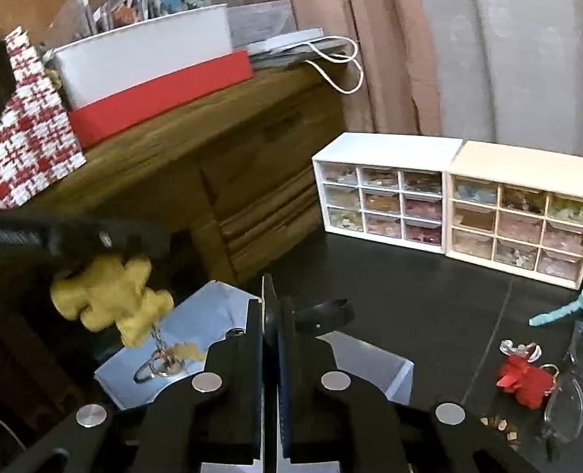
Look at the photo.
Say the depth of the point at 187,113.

39.0 centimetres from the camera.

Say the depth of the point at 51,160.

27.5 centimetres from the camera.

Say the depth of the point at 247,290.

46.4 centimetres from the camera.

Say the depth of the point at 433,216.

42.5 centimetres from the camera.

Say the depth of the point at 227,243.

58.8 centimetres from the camera.

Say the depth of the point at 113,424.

6.6 centimetres from the camera.

